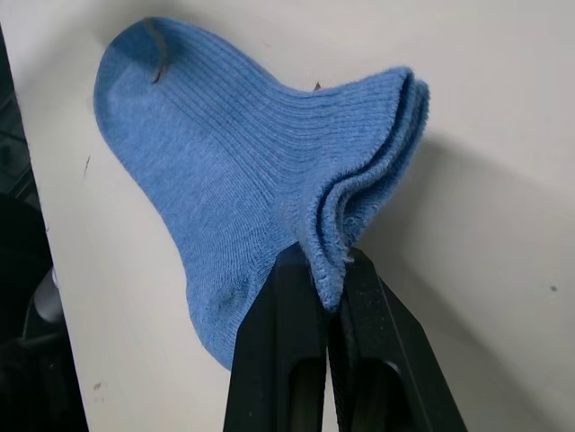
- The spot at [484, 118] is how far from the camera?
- 10.9 cm
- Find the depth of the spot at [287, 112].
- 13.0 cm
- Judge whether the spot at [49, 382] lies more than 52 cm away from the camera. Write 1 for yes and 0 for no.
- 0
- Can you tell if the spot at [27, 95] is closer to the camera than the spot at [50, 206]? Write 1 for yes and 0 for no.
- 0
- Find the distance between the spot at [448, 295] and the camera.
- 9.8 cm
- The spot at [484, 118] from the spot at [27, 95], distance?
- 35.0 cm
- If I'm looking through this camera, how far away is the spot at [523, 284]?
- 9.2 cm
